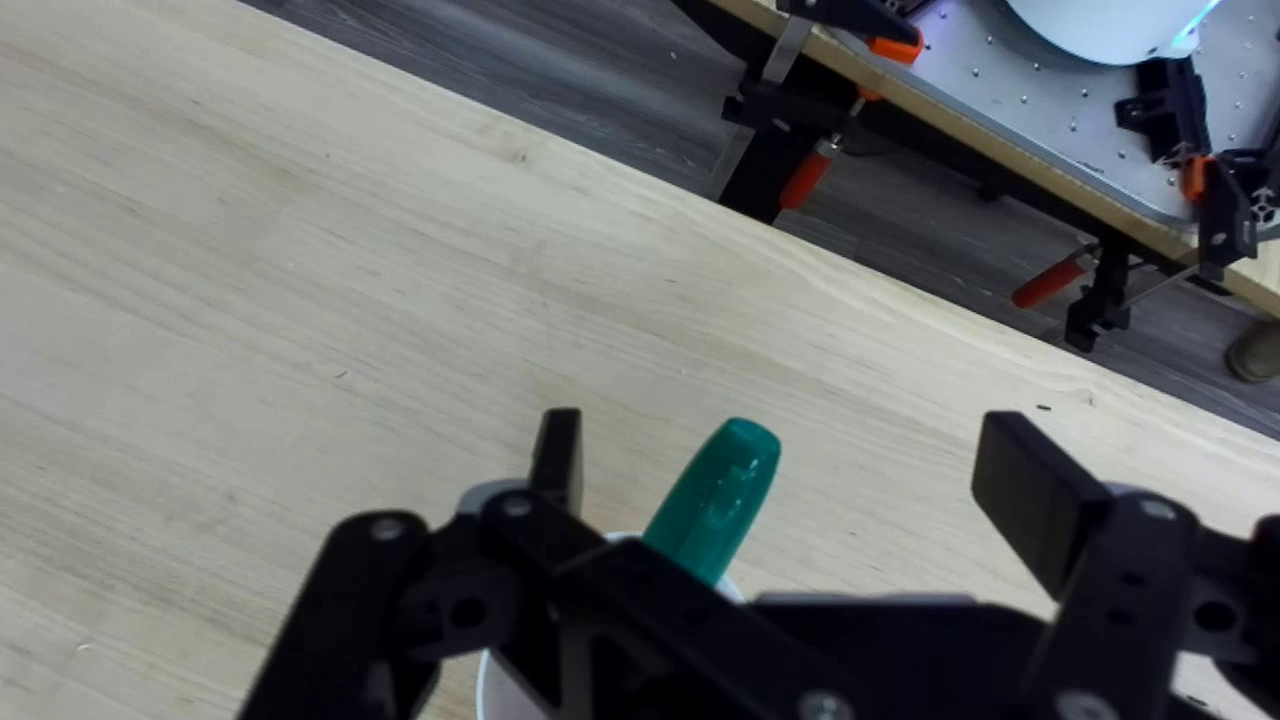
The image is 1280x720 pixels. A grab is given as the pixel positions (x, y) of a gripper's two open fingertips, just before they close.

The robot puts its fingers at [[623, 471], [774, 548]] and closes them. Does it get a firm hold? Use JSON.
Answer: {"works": true}

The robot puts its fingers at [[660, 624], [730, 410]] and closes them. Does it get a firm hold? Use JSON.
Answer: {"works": true}

